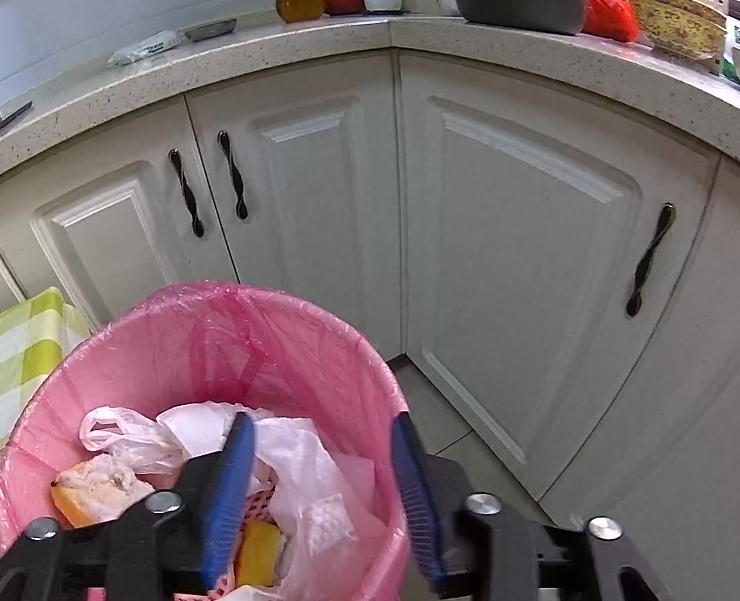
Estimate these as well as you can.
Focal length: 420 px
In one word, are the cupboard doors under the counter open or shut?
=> Shut
Out of pixel (x=232, y=275) and pixel (x=188, y=518), which is closer in?
=> pixel (x=188, y=518)
From where this photo was taken, how far away is pixel (x=558, y=398), in millimeters?
=> about 539 millimetres
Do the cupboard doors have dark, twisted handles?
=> Yes, they do
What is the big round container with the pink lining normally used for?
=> Holding rubbish
Given pixel (x=321, y=212) and pixel (x=439, y=467), return the one closer to the camera.
=> pixel (x=439, y=467)
Between the point at (x=312, y=485) and pixel (x=646, y=370), which is nearer the lens?
=> the point at (x=312, y=485)
